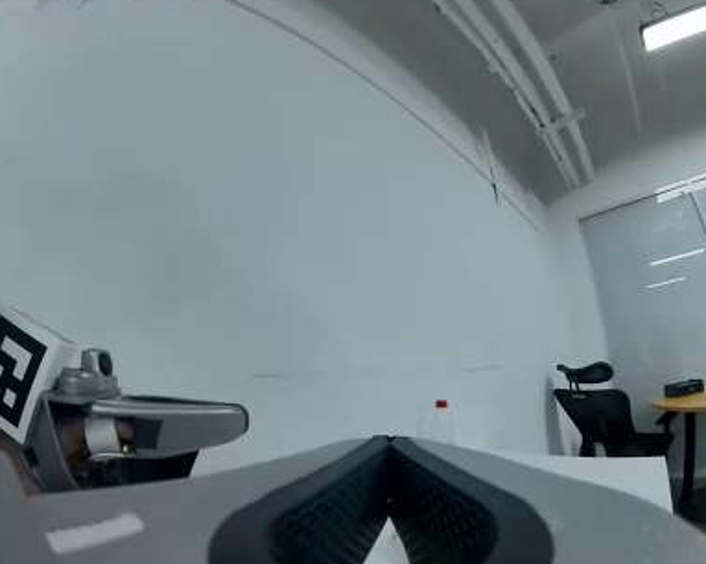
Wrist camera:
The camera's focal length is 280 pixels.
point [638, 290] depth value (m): 1.52
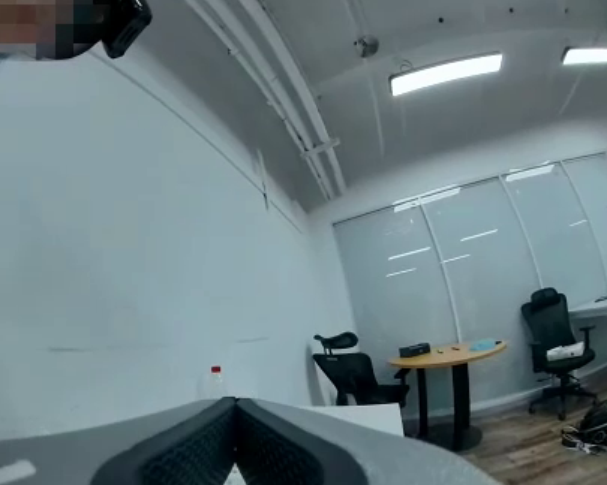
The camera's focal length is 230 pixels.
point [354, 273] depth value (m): 2.57
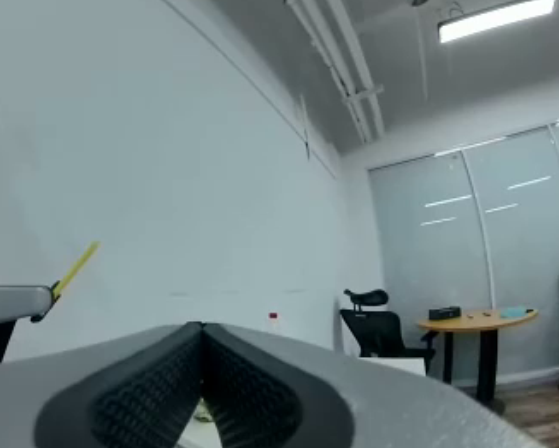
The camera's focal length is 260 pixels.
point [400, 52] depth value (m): 2.55
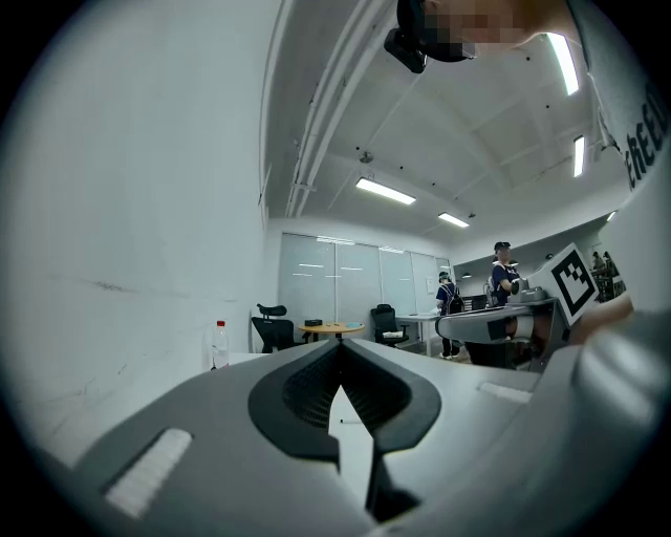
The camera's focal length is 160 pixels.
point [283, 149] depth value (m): 2.05
